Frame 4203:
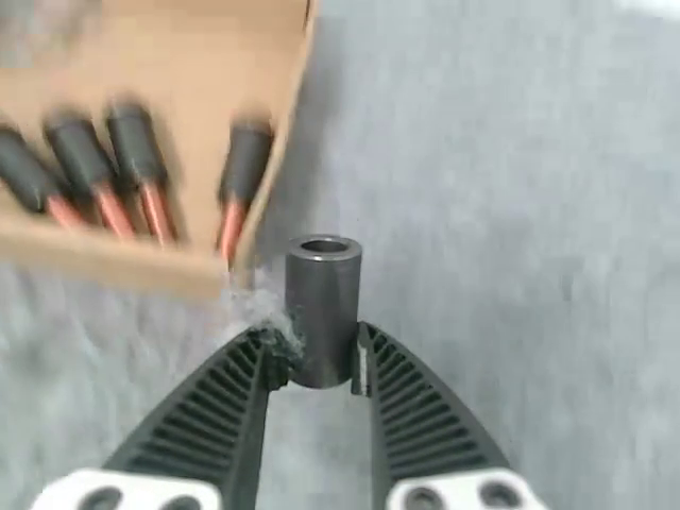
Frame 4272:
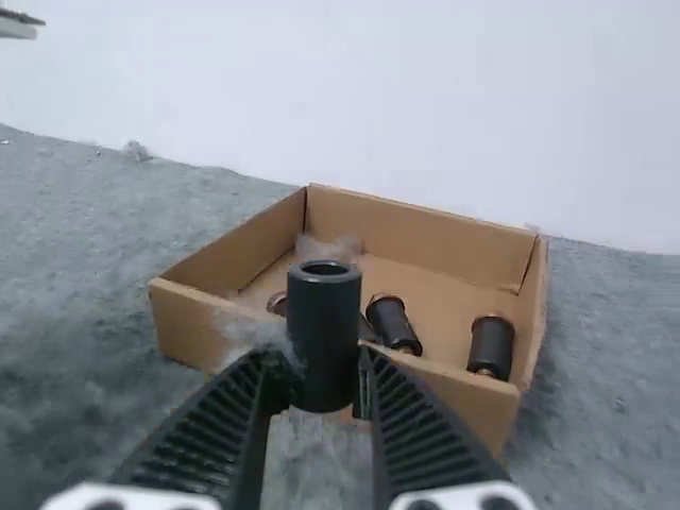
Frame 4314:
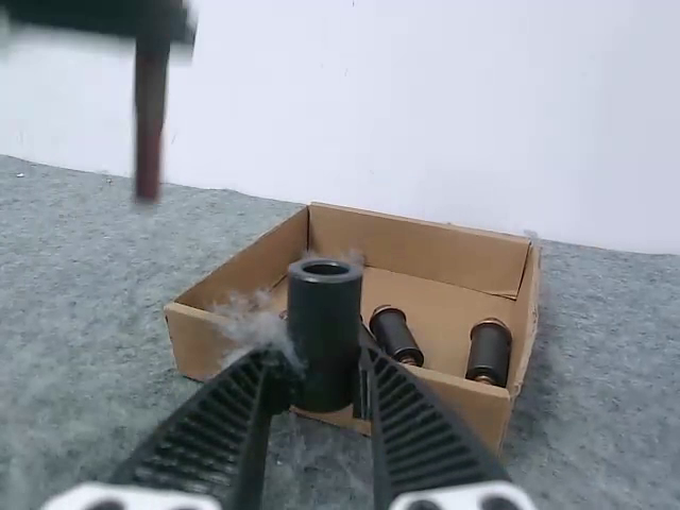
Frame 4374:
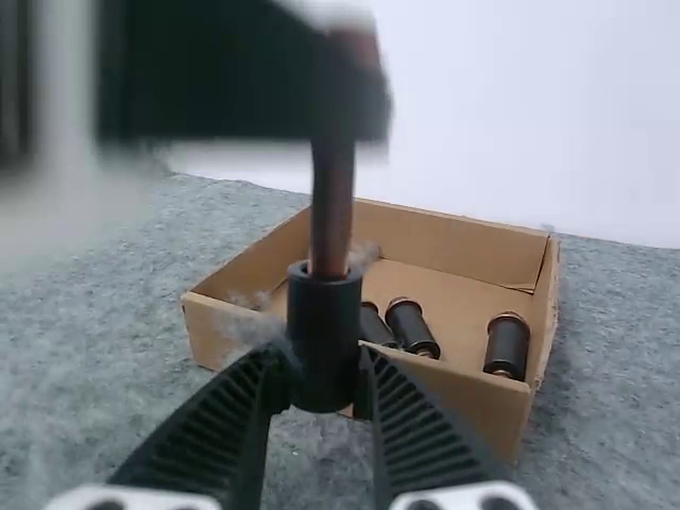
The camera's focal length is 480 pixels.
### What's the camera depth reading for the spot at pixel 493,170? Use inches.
15.9 inches

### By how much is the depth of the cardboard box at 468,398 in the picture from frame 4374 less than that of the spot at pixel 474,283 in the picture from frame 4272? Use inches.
4.9 inches

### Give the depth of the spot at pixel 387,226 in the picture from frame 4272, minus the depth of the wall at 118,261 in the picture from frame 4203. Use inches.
5.7 inches

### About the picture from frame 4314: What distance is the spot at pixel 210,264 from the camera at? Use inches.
14.1 inches

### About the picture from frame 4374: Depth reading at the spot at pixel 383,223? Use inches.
12.8 inches

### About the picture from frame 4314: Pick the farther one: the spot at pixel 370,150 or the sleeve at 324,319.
the spot at pixel 370,150

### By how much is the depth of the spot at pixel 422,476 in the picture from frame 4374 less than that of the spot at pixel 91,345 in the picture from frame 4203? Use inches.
3.9 inches

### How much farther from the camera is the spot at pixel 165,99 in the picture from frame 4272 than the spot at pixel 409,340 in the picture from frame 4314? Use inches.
9.3 inches

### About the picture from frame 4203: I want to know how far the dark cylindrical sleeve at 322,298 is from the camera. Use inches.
4.4 inches

